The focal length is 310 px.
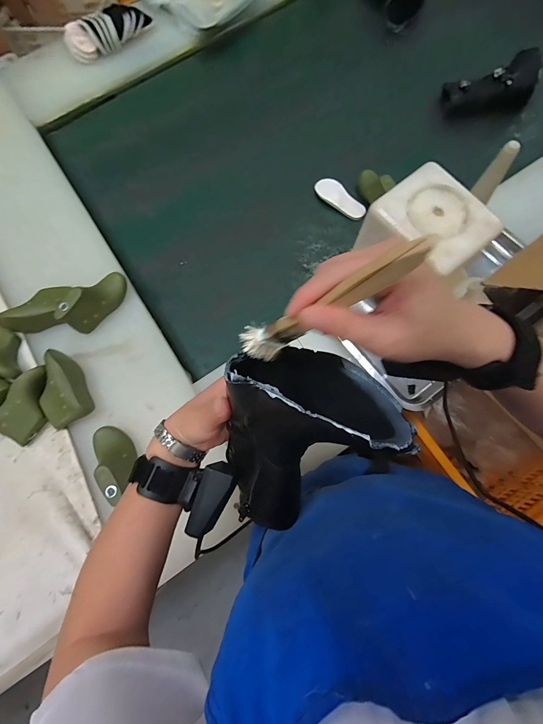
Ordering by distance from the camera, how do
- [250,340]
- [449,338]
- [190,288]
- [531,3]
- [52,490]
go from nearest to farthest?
1. [449,338]
2. [250,340]
3. [52,490]
4. [190,288]
5. [531,3]

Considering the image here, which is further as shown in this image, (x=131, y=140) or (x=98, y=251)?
(x=131, y=140)

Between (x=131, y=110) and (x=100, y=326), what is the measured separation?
25.44 inches

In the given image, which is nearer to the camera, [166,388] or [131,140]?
[166,388]

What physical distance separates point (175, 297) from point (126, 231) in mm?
221

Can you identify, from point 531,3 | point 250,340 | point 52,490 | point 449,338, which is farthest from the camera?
point 531,3

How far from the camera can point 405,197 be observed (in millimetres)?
440

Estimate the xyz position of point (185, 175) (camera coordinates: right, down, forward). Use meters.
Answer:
(-0.224, -0.485, 0.818)

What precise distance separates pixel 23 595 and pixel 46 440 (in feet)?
0.776

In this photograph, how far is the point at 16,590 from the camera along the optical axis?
1.616 ft

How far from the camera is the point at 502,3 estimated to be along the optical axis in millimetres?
927

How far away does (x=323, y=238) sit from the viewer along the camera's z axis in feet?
2.277

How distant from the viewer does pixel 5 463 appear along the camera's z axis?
553 mm

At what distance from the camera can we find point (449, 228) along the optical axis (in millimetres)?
427

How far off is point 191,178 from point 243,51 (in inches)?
14.83

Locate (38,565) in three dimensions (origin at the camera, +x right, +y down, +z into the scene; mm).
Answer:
(-372, 325, 503)

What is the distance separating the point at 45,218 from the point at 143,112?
40.2 centimetres

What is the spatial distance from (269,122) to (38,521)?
1.028m

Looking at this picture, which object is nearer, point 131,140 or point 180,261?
point 180,261

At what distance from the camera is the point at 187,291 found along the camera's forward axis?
2.257 feet

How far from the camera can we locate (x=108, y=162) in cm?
79.7

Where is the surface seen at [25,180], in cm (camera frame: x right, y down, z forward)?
(-59.3, -43.7, 75.8)

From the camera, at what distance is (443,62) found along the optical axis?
2.782ft
